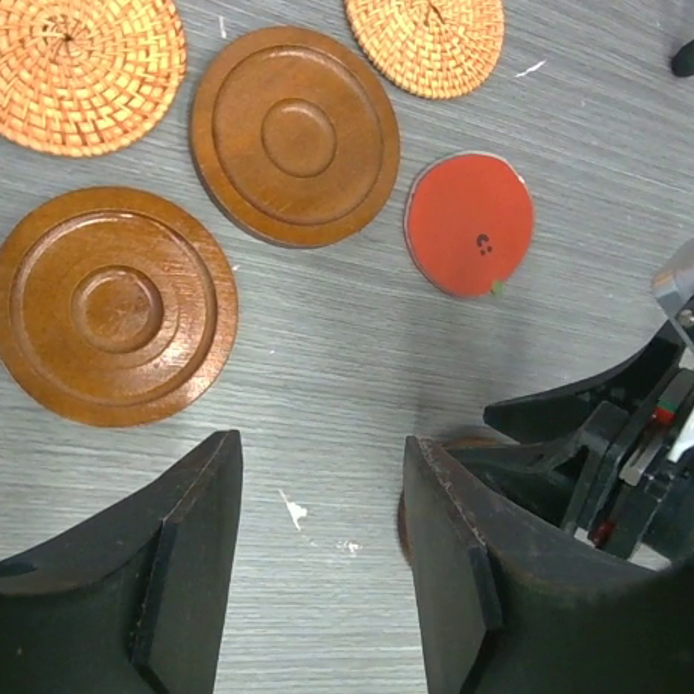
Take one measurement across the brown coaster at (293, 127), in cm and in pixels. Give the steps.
Physical span ~ 10.8 cm
Opposite edges: (192, 137), (399, 137)
Apparent span = 399 - 192 = 207 px
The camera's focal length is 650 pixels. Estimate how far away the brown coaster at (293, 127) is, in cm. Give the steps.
Distance = focal length * physical span / apparent span = 650 * 10.8 / 207 = 33.9 cm
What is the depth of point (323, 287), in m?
0.340
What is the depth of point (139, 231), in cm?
29.8
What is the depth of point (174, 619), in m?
0.084
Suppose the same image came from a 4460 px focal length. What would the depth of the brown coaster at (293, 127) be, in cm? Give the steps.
Distance = focal length * physical span / apparent span = 4460 * 10.8 / 207 = 232.7 cm
